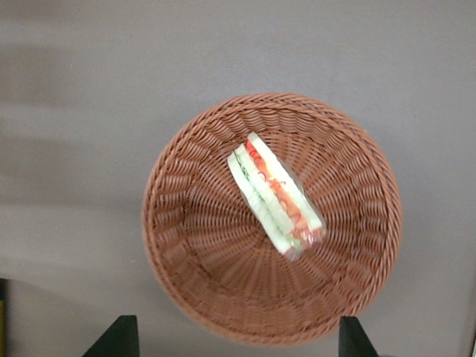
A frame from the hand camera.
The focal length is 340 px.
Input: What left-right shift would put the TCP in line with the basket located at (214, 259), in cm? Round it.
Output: Approximately 5 cm to the left.
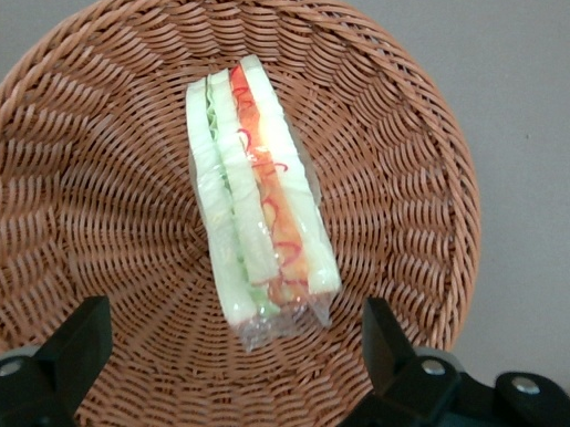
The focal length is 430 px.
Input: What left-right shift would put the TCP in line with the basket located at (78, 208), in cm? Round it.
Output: Approximately 11 cm to the left.
